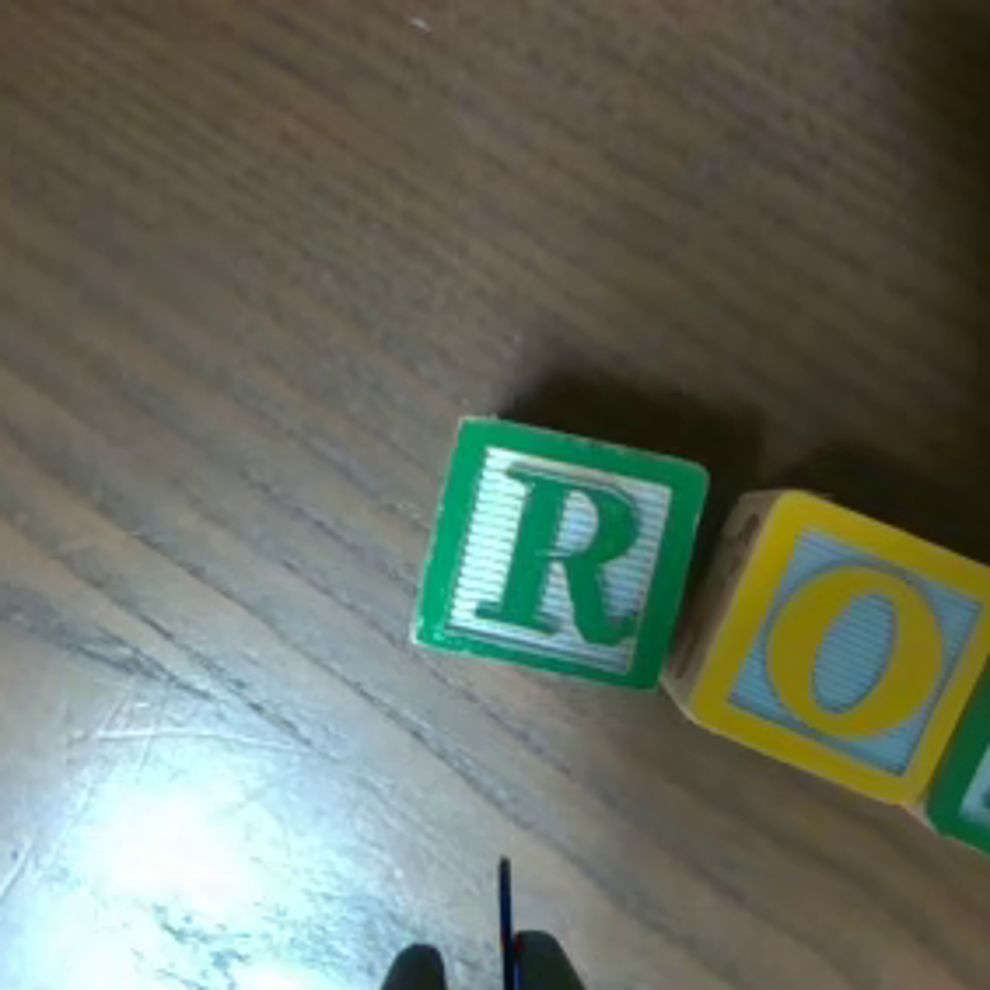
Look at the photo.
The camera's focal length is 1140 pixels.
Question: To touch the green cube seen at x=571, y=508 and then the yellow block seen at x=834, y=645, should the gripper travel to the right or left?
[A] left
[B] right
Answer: B

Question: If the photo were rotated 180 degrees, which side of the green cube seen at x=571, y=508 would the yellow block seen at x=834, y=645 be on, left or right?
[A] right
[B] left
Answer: B

